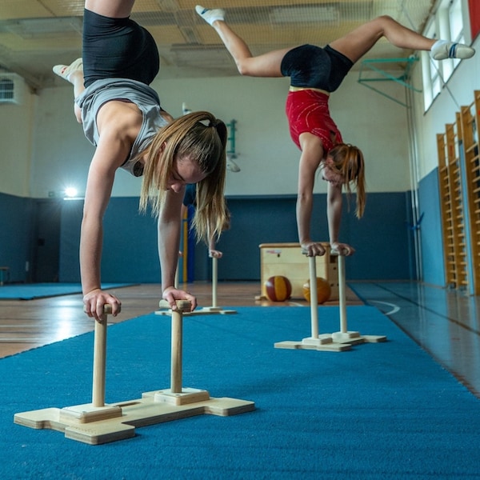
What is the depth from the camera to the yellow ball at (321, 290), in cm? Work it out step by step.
Edges: (302, 290), (331, 290)
True size across the line of sight ~ 28.0 cm
Apparent size = 331 - 302 = 29 px
Focal length ~ 490 px
Depth = focal length * true size / apparent size = 490 * 28.0 / 29 = 473.1 cm
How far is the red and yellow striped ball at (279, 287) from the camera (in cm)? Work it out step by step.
Edges: (264, 289), (291, 289)
True size across the line of sight ~ 27.7 cm
Apparent size = 291 - 264 = 27 px
Depth = focal length * true size / apparent size = 490 * 27.7 / 27 = 502.7 cm
